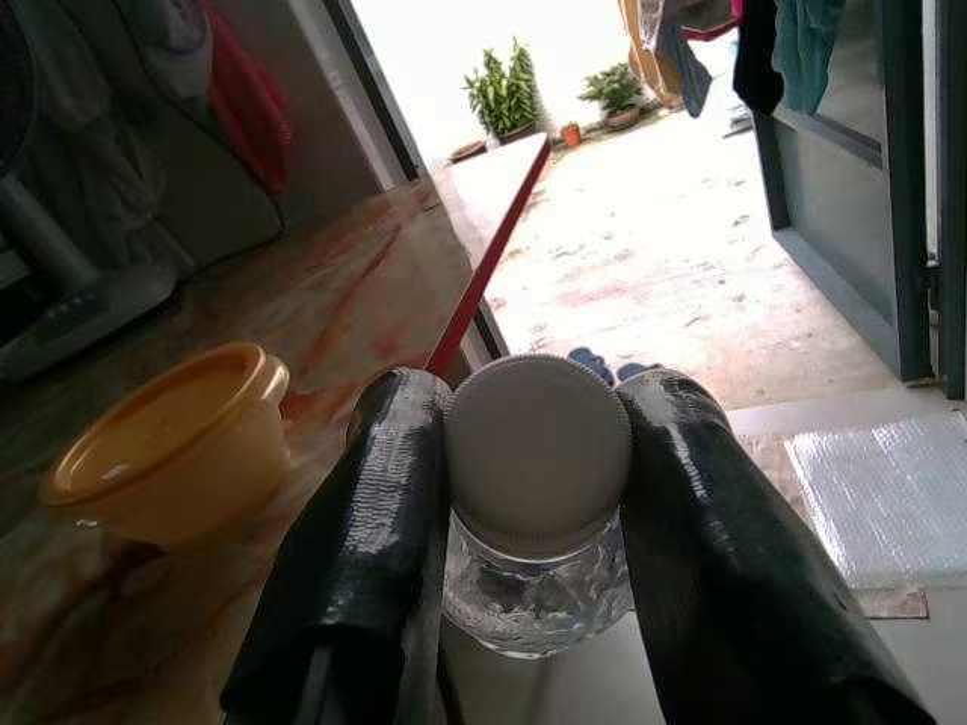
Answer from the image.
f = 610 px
Operator: Would it be wrong to call the yellow bowl at pixel (186, 456) the larger one compared with the white cap at pixel (538, 431)?
Robot: no
Operator: To get the yellow bowl at pixel (186, 456) out of the picture by the shortest sideways route, do I slide it left or right?
Robot: left
